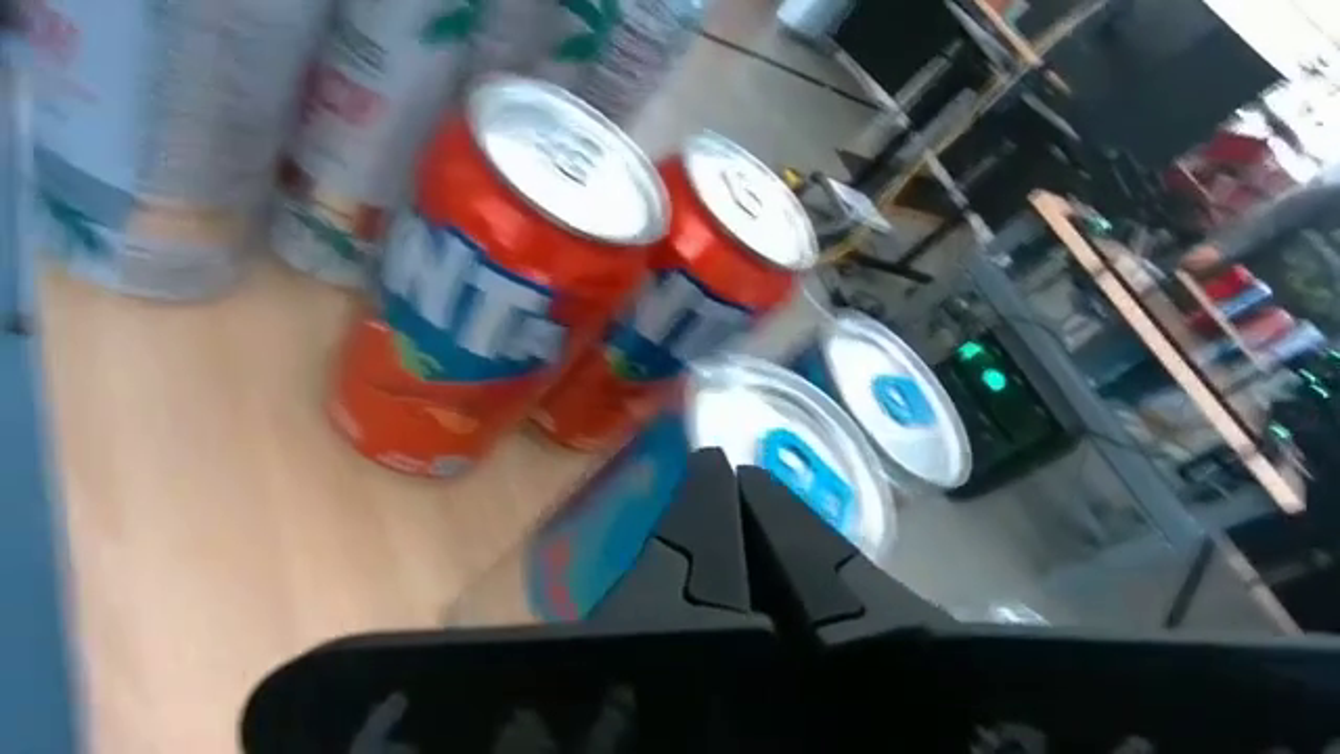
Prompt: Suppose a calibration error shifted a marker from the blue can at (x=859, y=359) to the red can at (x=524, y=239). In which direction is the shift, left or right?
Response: left

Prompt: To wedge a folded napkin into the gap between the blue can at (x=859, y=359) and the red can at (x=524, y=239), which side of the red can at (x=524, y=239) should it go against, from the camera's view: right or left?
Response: right

